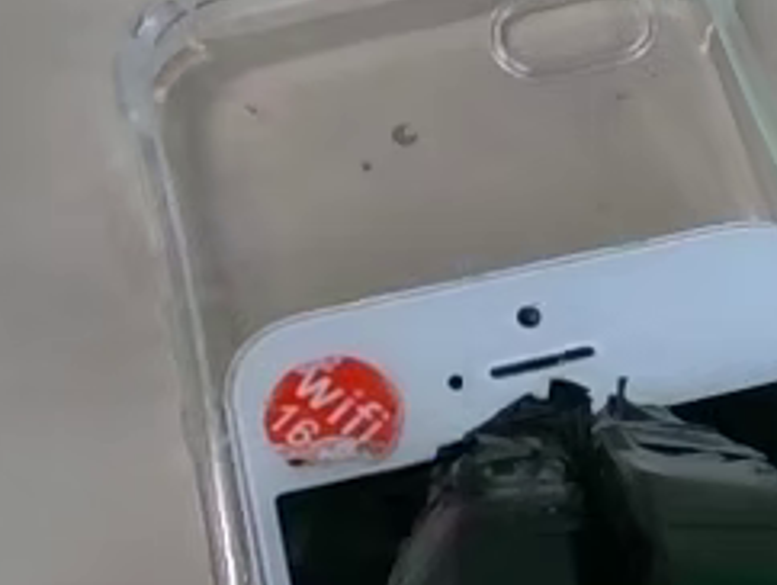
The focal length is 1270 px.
Input: Scanning sideways across the image, starting from which edge, right or left, would the white smartphone turn up sooner? Format: JSON
Output: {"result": "right"}
Input: If this photo were cropped to just its right half, would most of the case @ (508, 91) survive the crop? Format: JSON
Output: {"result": "yes"}
